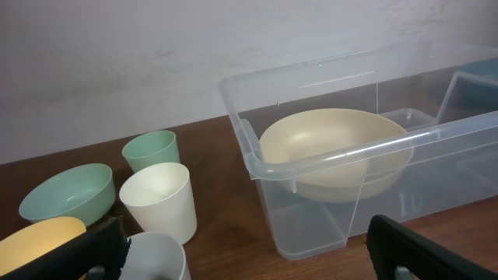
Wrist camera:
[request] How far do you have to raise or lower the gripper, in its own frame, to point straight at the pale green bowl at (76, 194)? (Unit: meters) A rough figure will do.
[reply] Down: 0.19 m
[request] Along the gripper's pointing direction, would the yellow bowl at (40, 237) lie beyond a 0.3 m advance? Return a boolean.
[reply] False
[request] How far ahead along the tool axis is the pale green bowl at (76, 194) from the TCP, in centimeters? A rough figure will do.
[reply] Around 26 cm
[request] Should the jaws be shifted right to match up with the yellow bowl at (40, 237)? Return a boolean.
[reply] False
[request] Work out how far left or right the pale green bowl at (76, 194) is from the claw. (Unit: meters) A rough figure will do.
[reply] Left: 0.29 m
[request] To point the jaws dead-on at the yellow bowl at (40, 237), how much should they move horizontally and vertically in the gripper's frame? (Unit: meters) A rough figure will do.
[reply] Left: 0.25 m and down: 0.17 m
